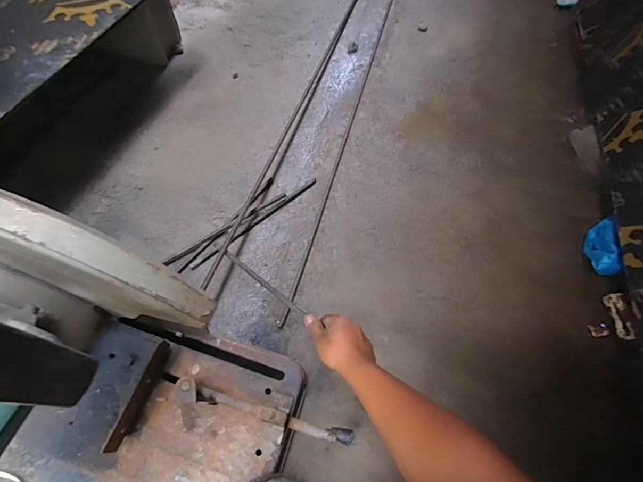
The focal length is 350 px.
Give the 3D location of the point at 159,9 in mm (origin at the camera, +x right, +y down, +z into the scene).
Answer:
(-436, -621, 936)

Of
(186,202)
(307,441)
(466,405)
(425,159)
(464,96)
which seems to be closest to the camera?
(307,441)

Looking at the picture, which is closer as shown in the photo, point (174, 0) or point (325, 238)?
point (325, 238)

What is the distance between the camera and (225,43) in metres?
1.108

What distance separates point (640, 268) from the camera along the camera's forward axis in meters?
0.704

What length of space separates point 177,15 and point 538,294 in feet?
4.297

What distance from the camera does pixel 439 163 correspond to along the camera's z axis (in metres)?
0.934

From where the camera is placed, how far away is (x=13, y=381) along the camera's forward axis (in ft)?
0.483

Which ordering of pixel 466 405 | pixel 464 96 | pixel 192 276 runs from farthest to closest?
pixel 464 96 → pixel 192 276 → pixel 466 405

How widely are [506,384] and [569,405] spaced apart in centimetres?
9.9

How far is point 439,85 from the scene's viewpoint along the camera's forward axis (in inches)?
41.97

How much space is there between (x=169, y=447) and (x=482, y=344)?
0.611m

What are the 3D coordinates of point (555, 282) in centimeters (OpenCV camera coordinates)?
(51.6, 9.2, 80.2)

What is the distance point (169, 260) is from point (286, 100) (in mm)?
560

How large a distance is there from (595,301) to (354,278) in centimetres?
51.0

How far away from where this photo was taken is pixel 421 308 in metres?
0.745

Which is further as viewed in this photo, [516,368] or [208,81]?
[208,81]

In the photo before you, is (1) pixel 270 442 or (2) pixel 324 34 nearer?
(1) pixel 270 442

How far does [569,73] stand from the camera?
3.625 feet

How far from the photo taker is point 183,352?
0.606m

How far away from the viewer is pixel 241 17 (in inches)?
46.05

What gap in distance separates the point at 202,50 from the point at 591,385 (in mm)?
1273

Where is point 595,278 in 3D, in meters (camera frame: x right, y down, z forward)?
(0.584, 0.081, 0.779)
